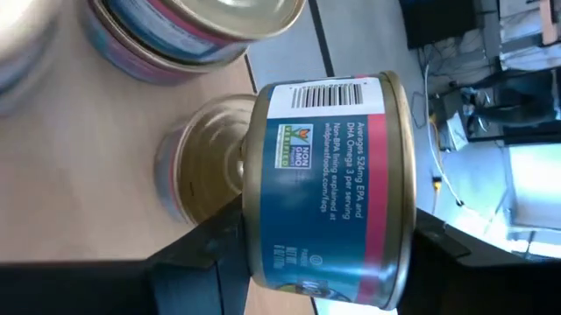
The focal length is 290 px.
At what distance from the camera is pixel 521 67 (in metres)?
2.200

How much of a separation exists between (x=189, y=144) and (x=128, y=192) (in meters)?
0.054

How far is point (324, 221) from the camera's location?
0.076 m

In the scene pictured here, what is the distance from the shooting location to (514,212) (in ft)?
11.206

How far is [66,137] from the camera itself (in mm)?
135

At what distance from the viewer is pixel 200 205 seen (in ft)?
0.422

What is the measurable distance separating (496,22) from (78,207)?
2.592 m

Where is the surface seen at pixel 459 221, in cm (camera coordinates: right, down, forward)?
(176.7, 63.7, 276.2)

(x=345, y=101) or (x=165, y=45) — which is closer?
(x=345, y=101)

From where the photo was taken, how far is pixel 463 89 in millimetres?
2546

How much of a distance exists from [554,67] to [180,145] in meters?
2.876

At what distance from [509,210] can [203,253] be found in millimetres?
4503

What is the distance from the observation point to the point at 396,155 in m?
0.074

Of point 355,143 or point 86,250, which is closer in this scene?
point 355,143

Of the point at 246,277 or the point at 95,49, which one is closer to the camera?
the point at 246,277

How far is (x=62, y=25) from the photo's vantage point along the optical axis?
135 millimetres

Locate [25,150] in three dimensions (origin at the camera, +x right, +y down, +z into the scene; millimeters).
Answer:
(-113, -3, 126)
